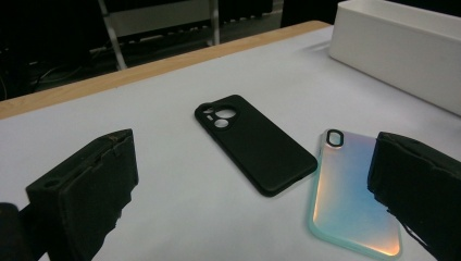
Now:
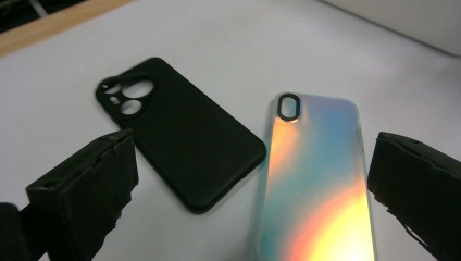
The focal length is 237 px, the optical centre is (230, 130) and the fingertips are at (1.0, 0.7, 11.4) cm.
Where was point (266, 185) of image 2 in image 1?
[318, 186]
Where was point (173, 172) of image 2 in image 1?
[251, 167]
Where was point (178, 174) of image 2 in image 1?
[255, 169]
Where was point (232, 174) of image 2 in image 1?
[291, 175]
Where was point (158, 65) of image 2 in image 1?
[239, 100]
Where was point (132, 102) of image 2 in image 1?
[221, 120]
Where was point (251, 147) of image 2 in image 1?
[306, 159]
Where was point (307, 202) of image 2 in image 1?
[348, 200]
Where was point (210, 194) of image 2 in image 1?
[277, 184]
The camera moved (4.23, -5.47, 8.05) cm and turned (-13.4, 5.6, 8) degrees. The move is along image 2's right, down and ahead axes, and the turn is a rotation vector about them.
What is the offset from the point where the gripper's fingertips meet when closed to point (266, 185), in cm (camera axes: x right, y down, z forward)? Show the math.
Same point in image 1: (318, 186)
Lens distortion: small
Without the rotation = (318, 186) rotated by (13.4, -5.6, -8) degrees = (294, 118)
Shift in y = 118 - 185 = -67 px
Pixels from centre = 118 - 130 = -12 px
Depth = (focal length * move down - pixels from centre * move ahead) / shift = (237 * (-5.47) - (-12) * 8.05) / (-67) = (-1296.39 - (-96.6)) / (-67) = -1199.79 / (-67) = 17.9 cm
Right of the camera = (x - centre x) * depth / focal length = (266 - 230) * 17.9 / 237 = 2.7 cm
Down from the camera = (y - centre y) * depth / focal length = (185 - 130) * 17.9 / 237 = 4.2 cm
Offset = (right, down, depth) - fingertips = (2.7, 4.2, 17.9) - (1.0, 0.7, 11.4) = (1.7, 3.5, 6.5) cm
Between the fingers? no
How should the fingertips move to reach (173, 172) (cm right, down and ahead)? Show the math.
Same point in image 1: (251, 167)
Lens distortion: small
Without the rotation = (251, 167) rotated by (13.4, -5.6, -8) degrees = (229, 110)
Shift in y = 110 - 172 = -62 px
Pixels from centre = 110 - 130 = -20 px
Depth = (focal length * move down - pixels from centre * move ahead) / shift = (237 * (-5.47) - (-20) * 8.05) / (-62) = (-1296.39 - (-161)) / (-62) = -1135.39 / (-62) = 18.3 cm
Right of the camera = (x - centre x) * depth / focal length = (173 - 230) * 18.3 / 237 = -4.4 cm
Down from the camera = (y - centre y) * depth / focal length = (172 - 130) * 18.3 / 237 = 3.2 cm
Offset = (right, down, depth) - fingertips = (-4.4, 3.2, 18.3) - (1.0, 0.7, 11.4) = (-5.4, 2.5, 6.9) cm
Between the fingers? no
